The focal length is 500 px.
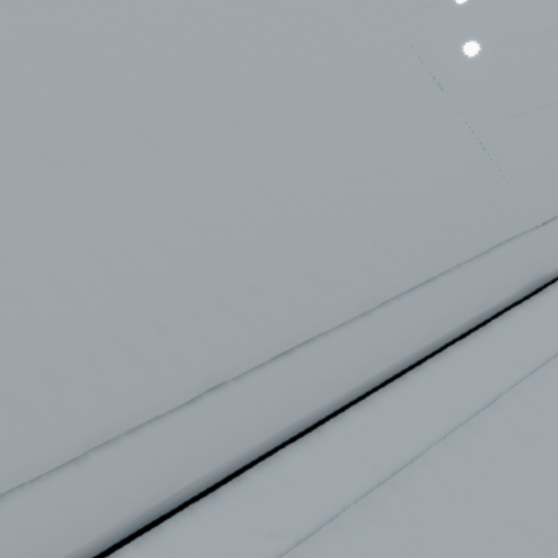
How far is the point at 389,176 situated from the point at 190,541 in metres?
2.89

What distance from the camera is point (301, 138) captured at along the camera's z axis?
372 cm

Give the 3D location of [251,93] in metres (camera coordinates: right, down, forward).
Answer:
(-0.22, -1.39, 3.68)

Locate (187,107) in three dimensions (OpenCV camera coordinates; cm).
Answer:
(-65, -120, 337)

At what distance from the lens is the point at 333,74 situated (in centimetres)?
415

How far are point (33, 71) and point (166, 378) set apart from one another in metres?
2.10

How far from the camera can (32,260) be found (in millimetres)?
2512

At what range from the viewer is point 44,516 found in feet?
6.94

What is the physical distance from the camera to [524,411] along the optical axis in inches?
131

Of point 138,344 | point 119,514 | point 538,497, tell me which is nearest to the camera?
point 119,514

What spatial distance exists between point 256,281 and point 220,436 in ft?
3.15

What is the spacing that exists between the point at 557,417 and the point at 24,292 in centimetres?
321

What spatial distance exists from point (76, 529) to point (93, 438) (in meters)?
0.40

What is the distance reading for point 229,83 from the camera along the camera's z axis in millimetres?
3614

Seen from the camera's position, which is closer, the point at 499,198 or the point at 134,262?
the point at 134,262

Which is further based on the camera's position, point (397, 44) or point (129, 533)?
point (397, 44)

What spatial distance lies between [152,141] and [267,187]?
2.73 ft

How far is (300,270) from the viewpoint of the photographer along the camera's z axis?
3309mm

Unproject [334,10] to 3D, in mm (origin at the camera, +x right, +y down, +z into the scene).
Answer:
(469, -2411, 4474)

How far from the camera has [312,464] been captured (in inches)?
100

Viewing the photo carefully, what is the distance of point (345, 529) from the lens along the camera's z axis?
2563 millimetres

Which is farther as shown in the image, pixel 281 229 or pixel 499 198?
pixel 499 198

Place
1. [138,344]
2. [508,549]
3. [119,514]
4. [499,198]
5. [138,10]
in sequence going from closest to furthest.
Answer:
1. [119,514]
2. [138,344]
3. [508,549]
4. [138,10]
5. [499,198]
